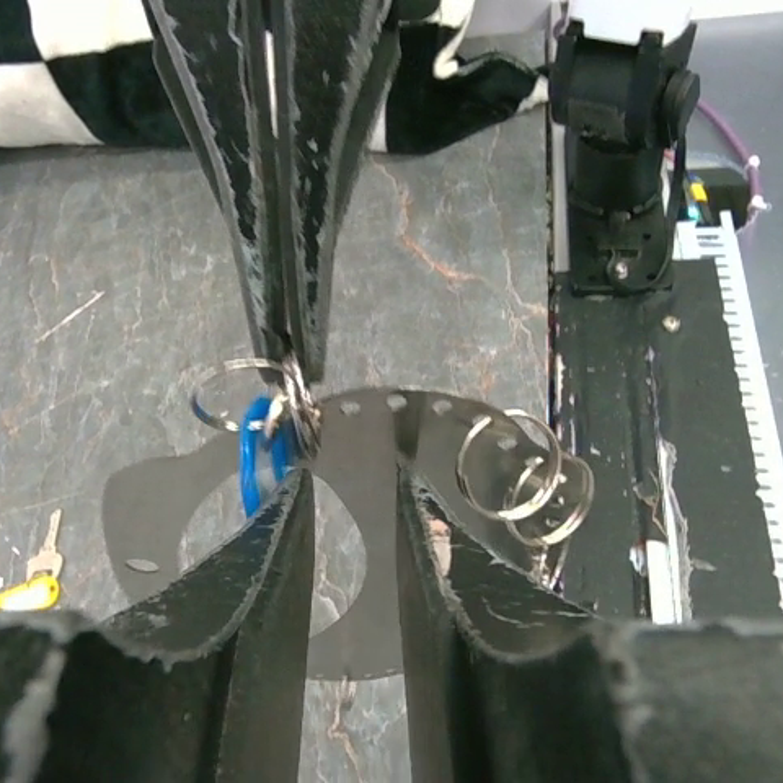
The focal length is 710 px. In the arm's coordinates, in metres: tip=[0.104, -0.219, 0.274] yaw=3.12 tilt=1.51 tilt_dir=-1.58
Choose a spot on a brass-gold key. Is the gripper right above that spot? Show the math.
Brass-gold key: at (46, 563)
Spot straight below the gripper: (463, 724)
Offset right in the picture ≈ -0.261 m
Offset up in the picture ≈ 0.108 m
Picture right, in the arm's axes = (cos(yaw), sin(yaw)) = (cos(3.12), sin(3.12)) = (-1.000, 0.022)
Picture up, in the arm's axes = (-sin(yaw), cos(yaw)) = (-0.022, -1.000)
Move = offset right × picture right + offset up × picture up = -0.261 × (-1.000, 0.022) + 0.108 × (-0.022, -1.000) = (0.259, -0.114) m
Target = tip + move = (0.104, -0.219) + (0.259, -0.114) = (0.363, -0.333) m
Distance to move = √(0.259² + (-0.114)²) = 0.283 m
Lined up (within 0.02 m)? 0.283 ≥ 0.02, so no
